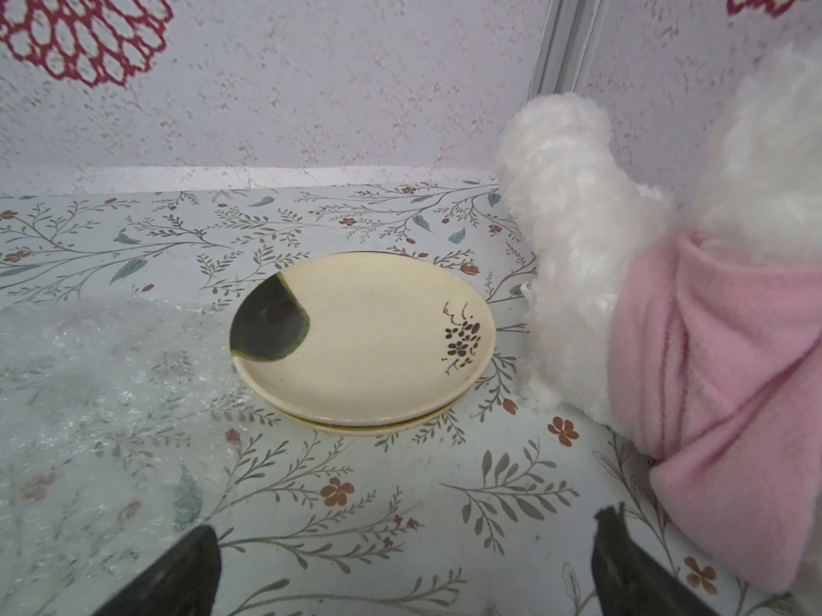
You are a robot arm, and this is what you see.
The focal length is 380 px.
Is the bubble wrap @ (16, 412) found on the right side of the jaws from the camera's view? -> no
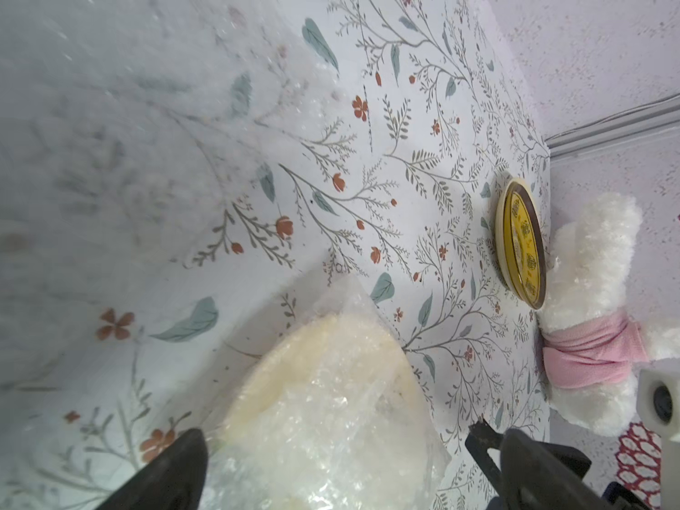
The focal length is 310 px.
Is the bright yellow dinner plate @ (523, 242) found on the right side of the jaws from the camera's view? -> yes
